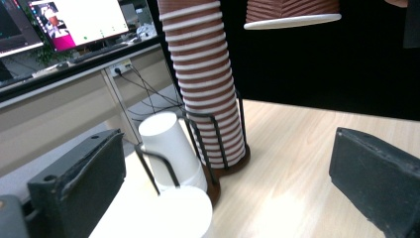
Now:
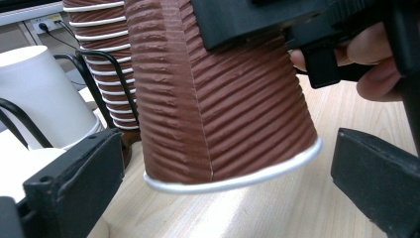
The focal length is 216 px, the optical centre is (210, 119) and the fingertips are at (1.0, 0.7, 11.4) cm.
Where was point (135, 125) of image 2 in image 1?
[222, 163]
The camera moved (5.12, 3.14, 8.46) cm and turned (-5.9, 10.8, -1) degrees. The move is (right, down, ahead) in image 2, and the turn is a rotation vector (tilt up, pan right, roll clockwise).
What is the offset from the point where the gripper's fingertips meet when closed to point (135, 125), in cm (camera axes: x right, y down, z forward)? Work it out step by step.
In image 1: (222, 163)
Lens distortion: small
Without the rotation = (222, 163) rotated by (5.9, -10.8, 1) degrees = (181, 140)
Shift in x = 181 - 135 = 46 px
Pixels from centre = 181 - 210 = -29 px
Depth = (focal length * move right - pixels from centre * move ahead) / shift = (216 * 5.12 - (-29) * 8.46) / 46 = (1105.92 - (-245.34)) / 46 = 1351.26 / 46 = 29.4 cm
Right of the camera = (x - centre x) * depth / focal length = (135 - 210) * 29.4 / 216 = -10.2 cm
Down from the camera = (y - centre y) * depth / focal length = (125 - 119) * 29.4 / 216 = 0.8 cm
Offset = (right, down, depth) - fingertips = (-10.2, 0.8, 29.4) - (1.0, 0.7, 11.4) = (-11.2, 0.1, 18.0) cm
Between the fingers? no
